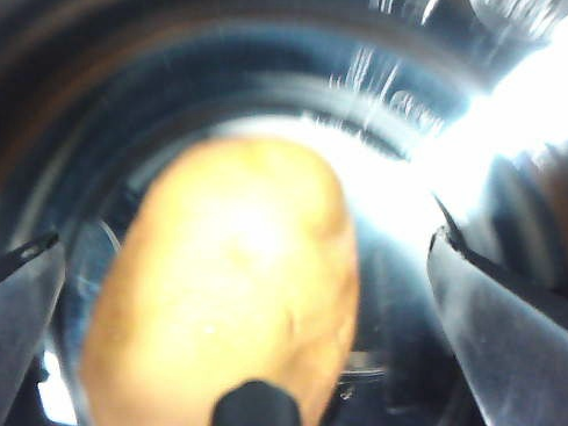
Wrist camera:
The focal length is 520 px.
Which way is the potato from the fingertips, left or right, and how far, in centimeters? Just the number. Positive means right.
-0.3
